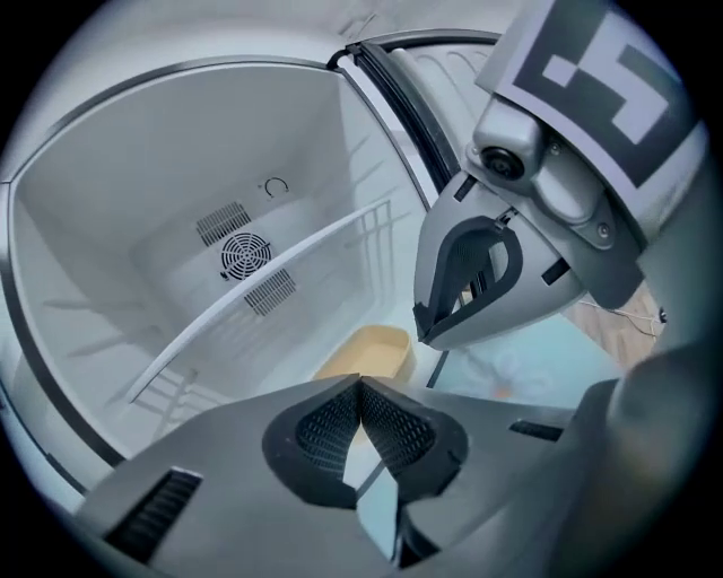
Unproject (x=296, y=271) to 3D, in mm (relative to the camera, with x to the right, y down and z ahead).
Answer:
(-123, -33, 306)

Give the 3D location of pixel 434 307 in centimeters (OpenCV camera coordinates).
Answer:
(4.7, 1.2, 10.6)

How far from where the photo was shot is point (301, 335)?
12.04 inches

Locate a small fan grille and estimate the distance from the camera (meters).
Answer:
(244, 256), 0.245 meters

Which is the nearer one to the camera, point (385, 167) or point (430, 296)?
point (430, 296)

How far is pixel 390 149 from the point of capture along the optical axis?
18.7 centimetres

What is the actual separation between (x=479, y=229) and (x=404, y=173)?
175 mm

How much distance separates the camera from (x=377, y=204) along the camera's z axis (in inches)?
8.73

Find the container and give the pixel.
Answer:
[365,351]

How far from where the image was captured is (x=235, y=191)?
23.6 centimetres

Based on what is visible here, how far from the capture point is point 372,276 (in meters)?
0.367

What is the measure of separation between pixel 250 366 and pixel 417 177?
38.7 centimetres

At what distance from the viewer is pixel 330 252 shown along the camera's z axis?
34.8 cm

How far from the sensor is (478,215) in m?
0.074

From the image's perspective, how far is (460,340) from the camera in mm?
90

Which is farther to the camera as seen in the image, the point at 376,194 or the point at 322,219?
the point at 322,219

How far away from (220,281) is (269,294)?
82 millimetres

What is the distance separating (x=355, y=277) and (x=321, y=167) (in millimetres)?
234

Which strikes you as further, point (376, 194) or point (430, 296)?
point (376, 194)
